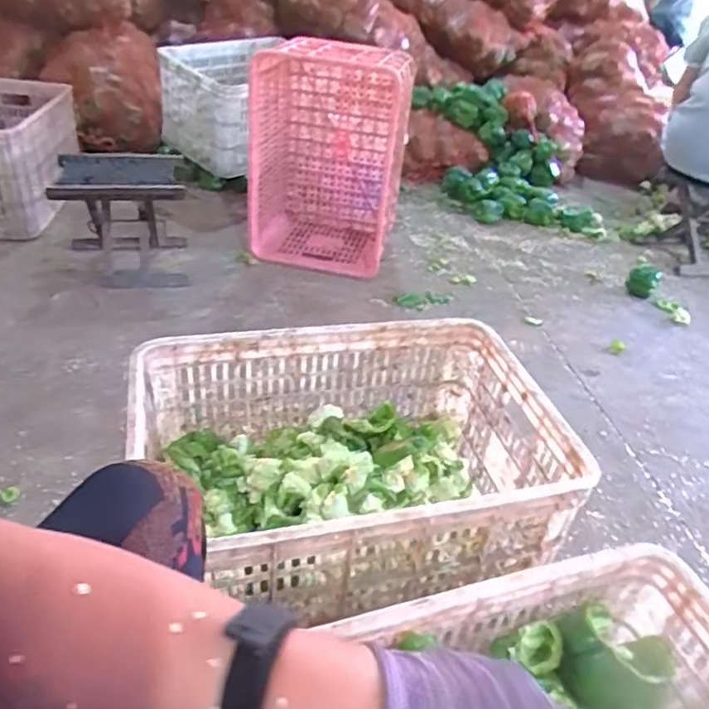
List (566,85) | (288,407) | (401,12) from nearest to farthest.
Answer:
1. (288,407)
2. (401,12)
3. (566,85)

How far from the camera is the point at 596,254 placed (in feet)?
6.24

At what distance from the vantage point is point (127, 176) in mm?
1527

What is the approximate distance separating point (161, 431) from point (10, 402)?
0.43 meters

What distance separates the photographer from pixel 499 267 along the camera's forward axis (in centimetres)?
178.8

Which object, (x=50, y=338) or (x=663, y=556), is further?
(x=50, y=338)

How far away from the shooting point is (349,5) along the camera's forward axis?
7.217 feet

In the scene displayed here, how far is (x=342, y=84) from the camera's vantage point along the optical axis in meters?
1.54

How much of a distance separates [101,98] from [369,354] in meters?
1.66

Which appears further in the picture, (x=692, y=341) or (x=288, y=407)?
(x=692, y=341)

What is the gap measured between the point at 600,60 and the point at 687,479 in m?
2.05

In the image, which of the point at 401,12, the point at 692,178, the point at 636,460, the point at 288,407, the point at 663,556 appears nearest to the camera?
the point at 663,556

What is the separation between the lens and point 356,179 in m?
1.75

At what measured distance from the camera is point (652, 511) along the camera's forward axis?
1.06m

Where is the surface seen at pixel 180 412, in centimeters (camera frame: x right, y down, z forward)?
(-25.8, 8.7, 91.8)

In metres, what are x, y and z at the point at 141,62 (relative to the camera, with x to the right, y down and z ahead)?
(-0.708, -0.970, 2.059)

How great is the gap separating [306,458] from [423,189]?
1.57 m

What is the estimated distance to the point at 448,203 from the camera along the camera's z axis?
2149mm

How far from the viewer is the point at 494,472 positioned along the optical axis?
3.021 ft

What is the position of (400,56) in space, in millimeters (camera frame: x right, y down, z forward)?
(110, -712, 1478)

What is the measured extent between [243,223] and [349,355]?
45.67 inches

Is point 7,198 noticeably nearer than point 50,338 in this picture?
No

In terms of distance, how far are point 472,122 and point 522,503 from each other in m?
1.92
